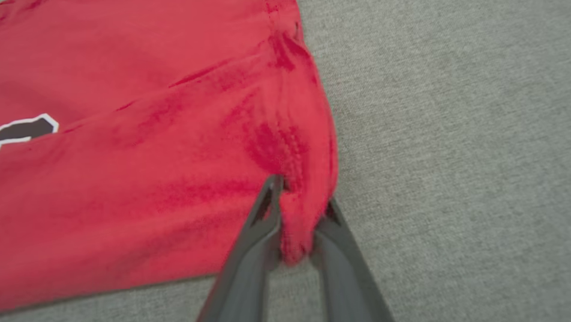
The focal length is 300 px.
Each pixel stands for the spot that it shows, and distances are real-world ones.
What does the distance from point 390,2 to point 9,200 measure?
0.215 m

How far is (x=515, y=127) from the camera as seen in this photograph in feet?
0.385

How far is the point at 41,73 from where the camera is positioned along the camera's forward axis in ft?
0.562

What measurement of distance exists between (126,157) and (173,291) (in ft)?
0.203

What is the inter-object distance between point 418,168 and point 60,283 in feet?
0.493

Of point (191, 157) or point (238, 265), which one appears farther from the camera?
point (191, 157)

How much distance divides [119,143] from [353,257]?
0.385 ft

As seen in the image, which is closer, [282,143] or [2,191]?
[282,143]

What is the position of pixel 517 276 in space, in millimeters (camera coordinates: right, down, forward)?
(79, 39, 98)

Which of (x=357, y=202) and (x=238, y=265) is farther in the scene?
(x=357, y=202)

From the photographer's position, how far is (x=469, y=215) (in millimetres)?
108

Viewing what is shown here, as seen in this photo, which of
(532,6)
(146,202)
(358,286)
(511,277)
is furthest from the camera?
(532,6)

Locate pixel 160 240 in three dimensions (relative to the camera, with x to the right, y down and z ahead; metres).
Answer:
(-0.048, 0.031, 0.113)

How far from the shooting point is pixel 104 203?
12.4 centimetres

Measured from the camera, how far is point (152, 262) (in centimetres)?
11.4

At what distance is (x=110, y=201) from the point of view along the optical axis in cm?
12.4

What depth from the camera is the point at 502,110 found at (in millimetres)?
122

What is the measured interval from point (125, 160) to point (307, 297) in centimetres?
9.6

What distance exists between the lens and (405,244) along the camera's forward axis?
0.107 meters

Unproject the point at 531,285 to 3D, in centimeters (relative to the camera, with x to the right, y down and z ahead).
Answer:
(8.2, 4.1, 9.7)

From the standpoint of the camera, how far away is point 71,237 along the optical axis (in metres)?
0.122

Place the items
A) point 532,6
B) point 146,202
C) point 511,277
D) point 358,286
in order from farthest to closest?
point 532,6, point 146,202, point 511,277, point 358,286
